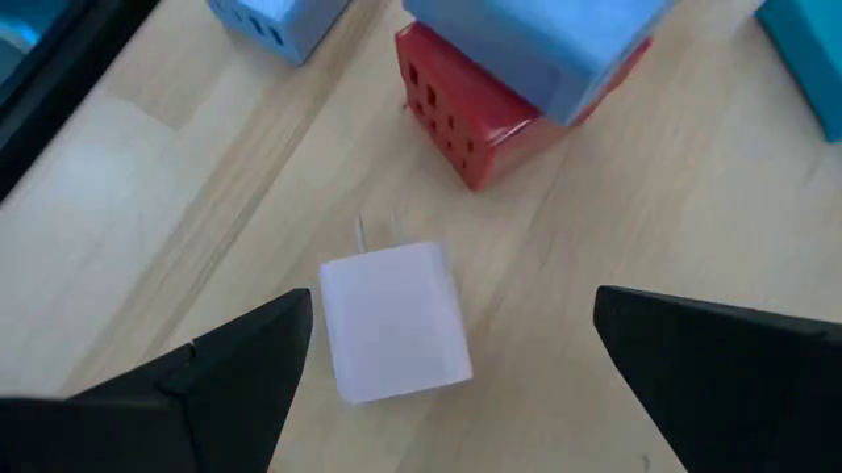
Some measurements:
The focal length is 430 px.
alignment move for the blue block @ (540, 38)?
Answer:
1.4 cm right / 6.3 cm up.
